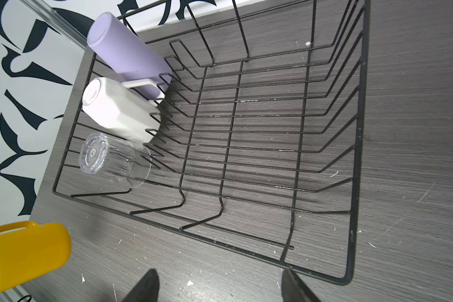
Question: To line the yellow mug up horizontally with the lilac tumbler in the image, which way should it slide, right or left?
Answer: right

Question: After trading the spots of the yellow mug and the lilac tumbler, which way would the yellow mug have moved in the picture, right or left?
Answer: right

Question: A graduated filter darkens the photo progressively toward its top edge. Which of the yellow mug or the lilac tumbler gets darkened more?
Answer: the lilac tumbler

